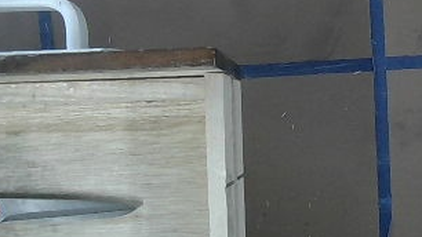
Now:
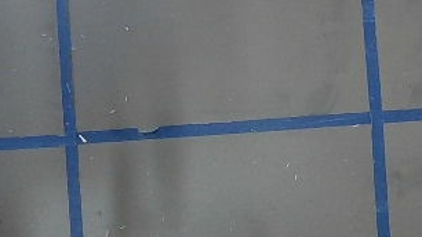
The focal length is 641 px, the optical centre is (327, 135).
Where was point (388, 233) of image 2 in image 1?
[389, 186]
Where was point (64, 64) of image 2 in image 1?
hidden
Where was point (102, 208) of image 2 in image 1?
hidden
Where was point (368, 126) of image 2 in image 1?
[371, 73]
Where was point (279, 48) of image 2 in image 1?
out of view
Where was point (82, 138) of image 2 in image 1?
hidden
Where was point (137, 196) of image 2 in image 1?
hidden
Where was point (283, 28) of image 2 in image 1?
out of view
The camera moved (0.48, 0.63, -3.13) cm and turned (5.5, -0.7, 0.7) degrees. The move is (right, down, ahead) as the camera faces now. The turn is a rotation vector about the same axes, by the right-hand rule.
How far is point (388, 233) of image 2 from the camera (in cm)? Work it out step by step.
Same point in image 1: (389, 186)
Lens distortion: small
With the camera's turn undone = (389, 186) rotated by (-5.5, 0.7, -0.7) degrees = (399, 248)
Shift in y = 248 - 233 = 15 px
Pixels from centre = 248 - 135 = 113 px
Depth = (focal length × move down - pixels from centre × move ahead) / shift = (641 × 0.63 - 113 × (-3.13)) / 15 = (403.83 - (-353.69)) / 15 = 757.52 / 15 = 50.5 cm
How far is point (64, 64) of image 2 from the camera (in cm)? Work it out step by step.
Same point in image 1: hidden, so can't triangulate
Depth by eye ≈ 50.9 cm
